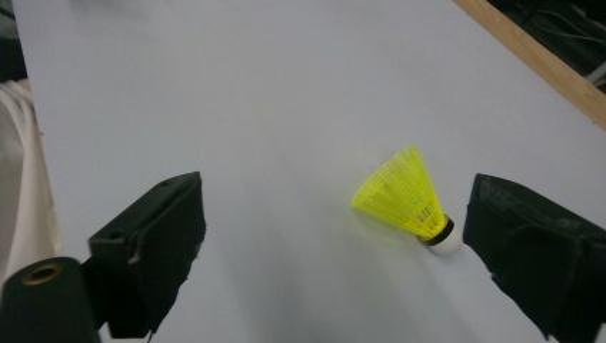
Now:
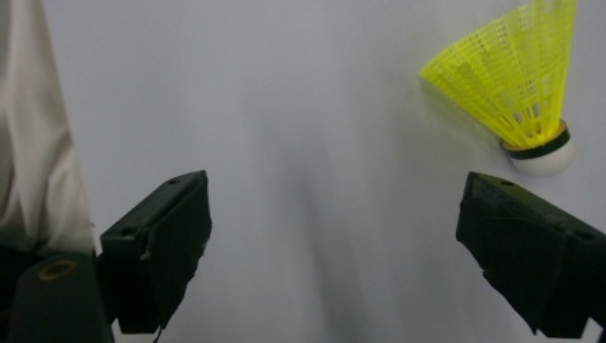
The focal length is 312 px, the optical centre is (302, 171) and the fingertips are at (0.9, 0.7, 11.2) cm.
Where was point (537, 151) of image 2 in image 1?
[440, 237]
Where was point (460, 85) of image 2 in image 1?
[378, 206]
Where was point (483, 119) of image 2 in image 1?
[401, 224]
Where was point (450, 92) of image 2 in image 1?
[374, 212]
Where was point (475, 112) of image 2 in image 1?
[394, 221]
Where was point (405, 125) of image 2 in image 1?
[350, 238]
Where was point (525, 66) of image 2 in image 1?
[409, 188]
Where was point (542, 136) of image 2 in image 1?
[438, 226]
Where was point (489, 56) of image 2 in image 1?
[388, 186]
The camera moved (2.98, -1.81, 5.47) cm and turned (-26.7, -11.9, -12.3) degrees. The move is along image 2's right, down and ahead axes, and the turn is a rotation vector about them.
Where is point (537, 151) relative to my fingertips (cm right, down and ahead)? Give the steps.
Match in image 1: (440, 237)
Lens distortion: small
Without the rotation = (440, 237) rotated by (26.7, 11.9, 12.3) degrees = (521, 128)
Disparity in y = 128 - 151 = -23 px
Pixels from centre = 128 - 171 = -43 px
Depth = (focal length * move down - pixels from centre * move ahead) / disparity = (312 * (-1.81) - (-43) * 5.47) / (-23) = (-564.72 - (-235.21)) / (-23) = -329.51 / (-23) = 14.3 cm
Right of the camera = (x - centre x) * depth / focal length = (537 - 302) * 14.3 / 312 = 10.8 cm
Down from the camera = (y - centre y) * depth / focal length = (151 - 171) * 14.3 / 312 = -0.9 cm
Offset = (right, down, depth) - fingertips = (10.8, -0.9, 14.3) - (0.9, 0.7, 11.2) = (9.9, -1.6, 3.1) cm
If I closed now, would that point be between the fingertips? no
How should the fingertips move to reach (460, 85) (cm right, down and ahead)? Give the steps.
Match in image 1: (378, 206)
Lens distortion: small
Without the rotation = (378, 206) rotated by (26.7, 11.9, 12.3) degrees = (464, 79)
Disparity in y = 79 - 85 = -6 px, too small to triangulate
Depth by eye: about 15.7 cm
Right of the camera = (x - centre x) * depth / focal length = (460 - 302) * 15.7 / 312 = 8.0 cm
Down from the camera = (y - centre y) * depth / focal length = (85 - 171) * 15.7 / 312 = -4.3 cm
Offset = (right, down, depth) - fingertips = (8.0, -4.3, 15.7) - (0.9, 0.7, 11.2) = (7.1, -5.0, 4.5) cm
If I closed now, would that point be between the fingertips? no
